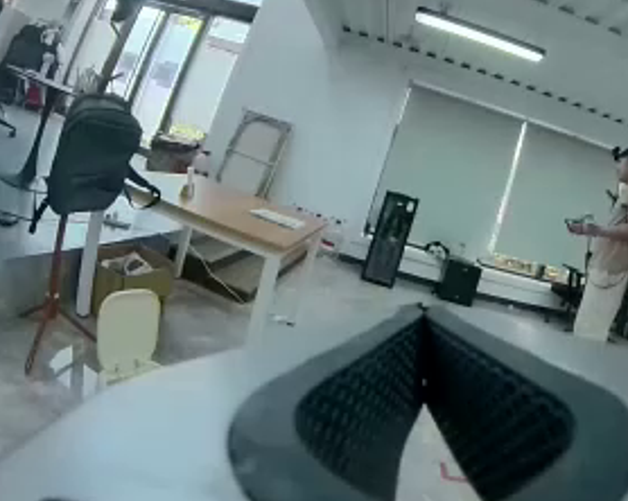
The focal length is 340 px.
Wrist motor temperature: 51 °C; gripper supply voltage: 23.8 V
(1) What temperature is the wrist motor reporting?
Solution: 51 °C
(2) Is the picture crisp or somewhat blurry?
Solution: Somewhat blurry
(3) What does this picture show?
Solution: A tilted view of a bright indoor workspace with a table, a dark backpack, a leaning ladder, window blinds and a person standing at the right, with dark gripper jaws in the foreground.
(4) how far away is the bin near (127, 330) from the surface at (588, 174)
Measure in m. A rough figure will do.
Solution: 5.2
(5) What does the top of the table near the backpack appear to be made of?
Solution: Wood or wood-look board
